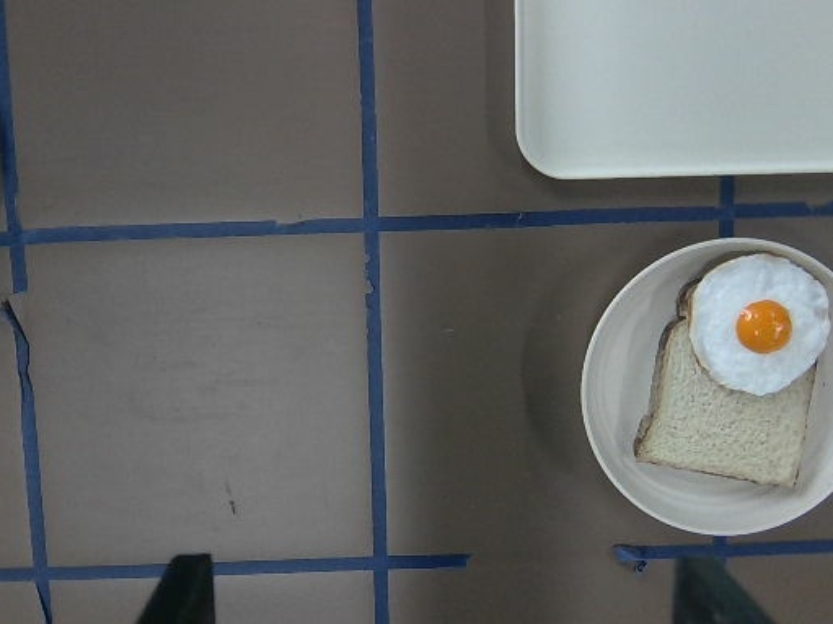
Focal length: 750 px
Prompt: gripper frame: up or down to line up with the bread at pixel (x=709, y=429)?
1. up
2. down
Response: 2

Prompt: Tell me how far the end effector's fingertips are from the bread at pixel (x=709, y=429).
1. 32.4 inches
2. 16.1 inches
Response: 2

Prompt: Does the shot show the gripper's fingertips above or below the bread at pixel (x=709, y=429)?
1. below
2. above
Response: 1

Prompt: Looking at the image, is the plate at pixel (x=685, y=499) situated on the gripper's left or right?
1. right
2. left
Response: 1

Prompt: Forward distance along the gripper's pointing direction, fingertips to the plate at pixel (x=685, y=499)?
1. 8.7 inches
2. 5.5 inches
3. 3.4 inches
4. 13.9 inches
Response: 4

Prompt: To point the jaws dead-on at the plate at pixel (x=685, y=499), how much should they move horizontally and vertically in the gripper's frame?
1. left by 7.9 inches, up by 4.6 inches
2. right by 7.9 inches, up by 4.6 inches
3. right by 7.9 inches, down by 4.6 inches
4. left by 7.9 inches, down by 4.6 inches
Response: 3

